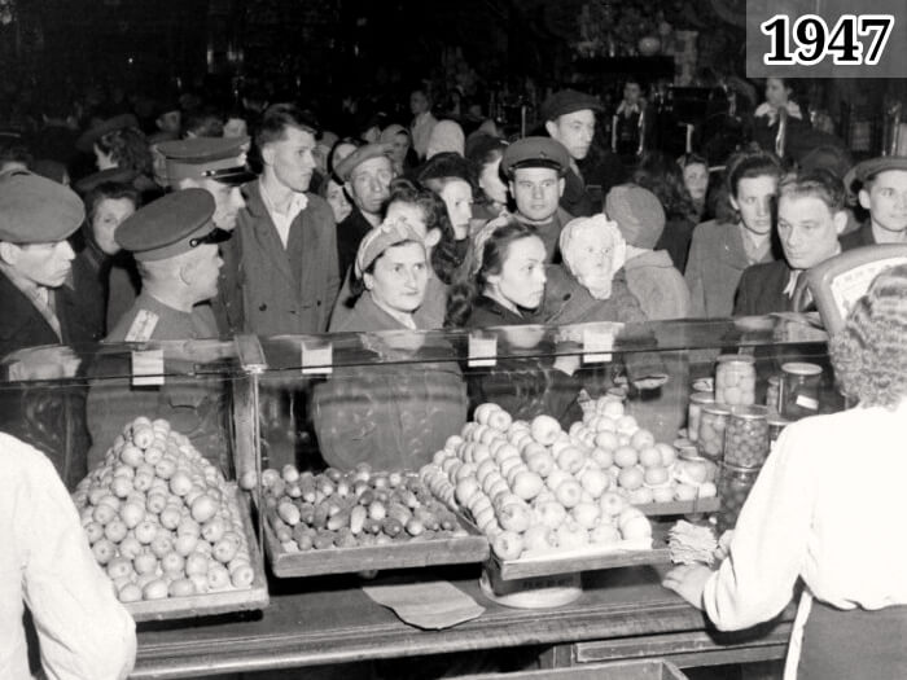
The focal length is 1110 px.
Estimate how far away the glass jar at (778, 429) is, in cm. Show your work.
Edge pixels: (789, 420), (769, 448)
Real size ≈ 9.8 cm
Apparent size = sqrt((789 - 769)^2 + (448 - 420)^2) = 34 px
Distance from the camera = focal length * real size / apparent size = 1110 * 9.8 / 34 = 319.9 cm
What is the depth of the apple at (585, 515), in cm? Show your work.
Edge pixels: (571, 514), (600, 514)
Real size ≈ 7.8 cm
Apparent size = 600 - 571 = 29 px
Distance from the camera = focal length * real size / apparent size = 1110 * 7.8 / 29 = 298.6 cm
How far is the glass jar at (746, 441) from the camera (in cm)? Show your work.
Edge pixels: (746, 406), (746, 469)
Real size ≈ 18.3 cm
Apparent size = 469 - 406 = 63 px
Distance from the camera = focal length * real size / apparent size = 1110 * 18.3 / 63 = 322.4 cm
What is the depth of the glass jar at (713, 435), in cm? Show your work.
Edge pixels: (717, 403), (707, 458)
Real size ≈ 17.3 cm
Apparent size = sqrt((717 - 707)^2 + (458 - 403)^2) = 56 px
Distance from the camera = focal length * real size / apparent size = 1110 * 17.3 / 56 = 342.9 cm
